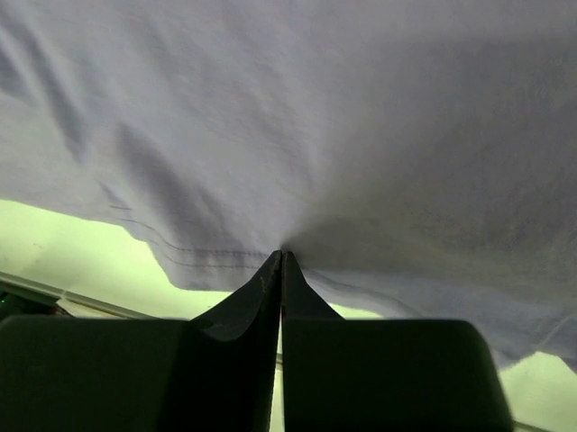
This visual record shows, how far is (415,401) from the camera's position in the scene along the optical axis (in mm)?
29

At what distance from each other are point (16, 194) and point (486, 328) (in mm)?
270

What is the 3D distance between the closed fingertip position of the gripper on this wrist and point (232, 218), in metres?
0.029

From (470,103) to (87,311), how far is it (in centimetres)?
39.2

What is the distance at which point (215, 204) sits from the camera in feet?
0.505

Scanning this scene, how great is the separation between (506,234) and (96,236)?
23.3 centimetres

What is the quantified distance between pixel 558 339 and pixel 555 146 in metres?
0.084

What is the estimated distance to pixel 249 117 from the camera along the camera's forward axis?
11.7 cm

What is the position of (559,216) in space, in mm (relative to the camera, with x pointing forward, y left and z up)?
(100, -75, -1)

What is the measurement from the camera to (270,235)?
5.95 inches

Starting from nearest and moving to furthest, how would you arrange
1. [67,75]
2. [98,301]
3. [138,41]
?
[138,41], [67,75], [98,301]

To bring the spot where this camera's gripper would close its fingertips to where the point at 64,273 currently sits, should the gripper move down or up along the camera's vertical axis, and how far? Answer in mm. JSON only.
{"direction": "down", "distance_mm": 36}

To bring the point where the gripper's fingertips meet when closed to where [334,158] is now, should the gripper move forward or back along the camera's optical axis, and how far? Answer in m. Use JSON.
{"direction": "back", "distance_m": 0.035}

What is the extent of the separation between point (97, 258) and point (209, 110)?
196 mm

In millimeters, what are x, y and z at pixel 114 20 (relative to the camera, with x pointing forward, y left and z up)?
(110, 57, 61)

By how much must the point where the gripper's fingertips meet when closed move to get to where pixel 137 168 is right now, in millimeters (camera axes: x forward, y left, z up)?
(7, 65, 39)

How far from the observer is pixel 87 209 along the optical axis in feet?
0.670

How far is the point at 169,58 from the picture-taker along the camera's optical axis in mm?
114

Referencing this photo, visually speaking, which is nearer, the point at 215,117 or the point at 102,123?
the point at 215,117

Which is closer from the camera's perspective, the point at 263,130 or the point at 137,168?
the point at 263,130

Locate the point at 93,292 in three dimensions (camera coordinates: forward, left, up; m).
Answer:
(0.336, 0.195, -0.076)

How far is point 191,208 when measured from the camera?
0.529 ft

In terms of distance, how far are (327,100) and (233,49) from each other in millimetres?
32

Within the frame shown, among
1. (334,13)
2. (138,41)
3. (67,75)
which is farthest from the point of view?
(67,75)

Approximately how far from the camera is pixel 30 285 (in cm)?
39.9

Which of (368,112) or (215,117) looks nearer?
(368,112)

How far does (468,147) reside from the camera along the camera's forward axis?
9.8 cm
